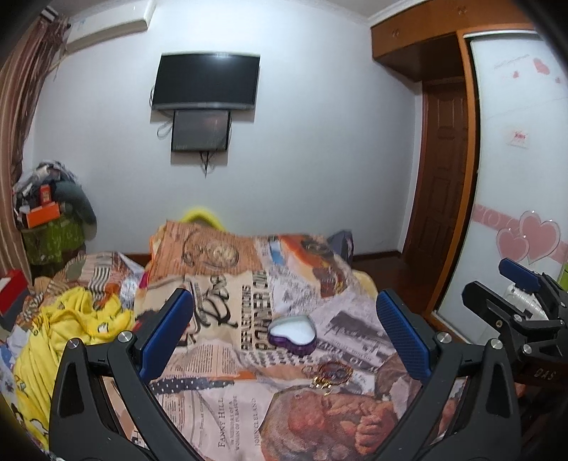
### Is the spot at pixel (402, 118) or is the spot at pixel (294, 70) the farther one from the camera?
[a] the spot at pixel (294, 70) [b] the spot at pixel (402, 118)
b

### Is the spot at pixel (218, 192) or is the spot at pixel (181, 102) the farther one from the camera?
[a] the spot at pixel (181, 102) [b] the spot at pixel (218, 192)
b

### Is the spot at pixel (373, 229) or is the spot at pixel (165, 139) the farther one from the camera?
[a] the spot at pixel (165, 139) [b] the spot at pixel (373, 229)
b

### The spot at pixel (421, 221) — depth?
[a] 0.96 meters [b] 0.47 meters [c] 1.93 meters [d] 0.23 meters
c

